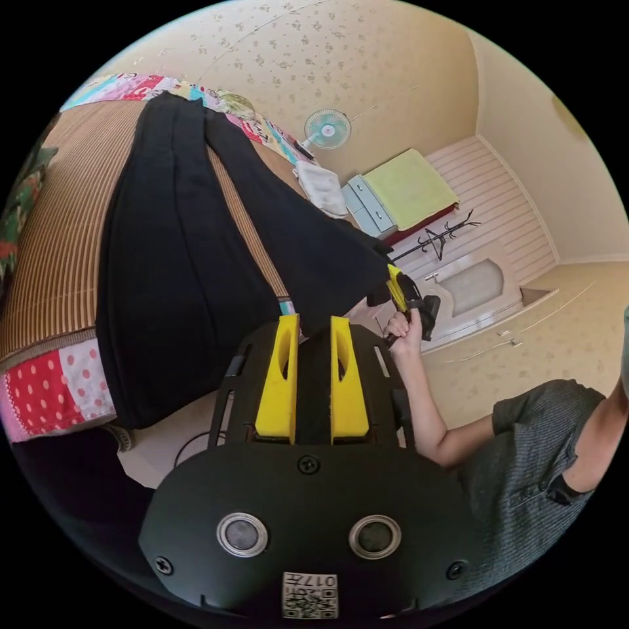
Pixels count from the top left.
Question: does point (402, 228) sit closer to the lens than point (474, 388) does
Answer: no

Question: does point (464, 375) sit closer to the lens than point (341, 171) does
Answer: yes

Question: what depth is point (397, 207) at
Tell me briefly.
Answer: The camera sees point (397, 207) at a depth of 2.12 metres.

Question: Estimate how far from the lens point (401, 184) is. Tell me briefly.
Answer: Point (401, 184) sits 2.01 metres from the camera.

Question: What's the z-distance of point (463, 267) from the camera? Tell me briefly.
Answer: The z-distance from the camera to point (463, 267) is 2.12 metres.

